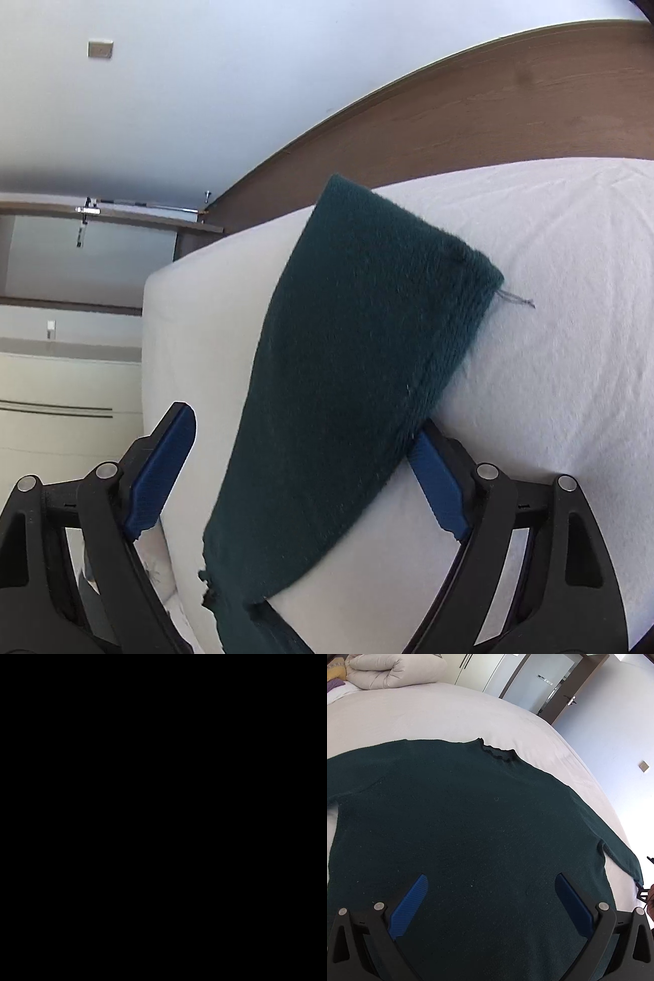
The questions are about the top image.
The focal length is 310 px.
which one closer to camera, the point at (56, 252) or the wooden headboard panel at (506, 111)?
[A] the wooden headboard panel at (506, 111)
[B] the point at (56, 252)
[A] the wooden headboard panel at (506, 111)

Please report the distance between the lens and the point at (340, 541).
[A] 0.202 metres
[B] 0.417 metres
[A] 0.202 metres

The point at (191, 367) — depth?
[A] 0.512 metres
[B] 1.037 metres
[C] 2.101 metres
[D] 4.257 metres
[A] 0.512 metres

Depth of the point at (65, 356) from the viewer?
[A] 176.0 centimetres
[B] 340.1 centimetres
[A] 176.0 centimetres

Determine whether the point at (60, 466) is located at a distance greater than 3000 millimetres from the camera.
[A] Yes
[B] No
[B] No

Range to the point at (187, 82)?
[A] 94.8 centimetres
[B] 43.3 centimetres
[A] 94.8 centimetres

